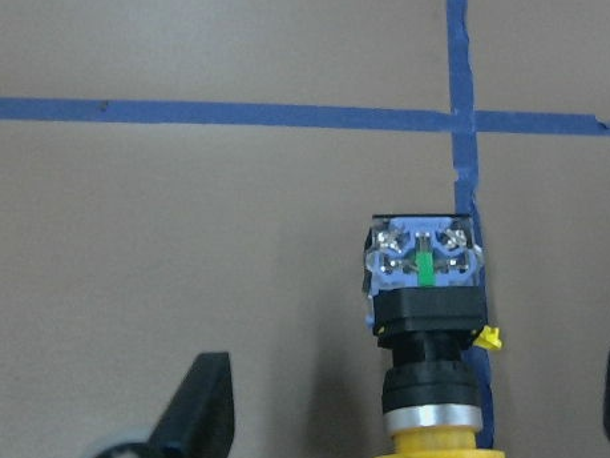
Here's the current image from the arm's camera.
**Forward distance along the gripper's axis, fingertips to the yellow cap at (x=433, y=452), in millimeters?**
7 mm.

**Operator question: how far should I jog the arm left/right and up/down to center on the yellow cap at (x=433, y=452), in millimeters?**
5 mm to the right, 27 mm down.

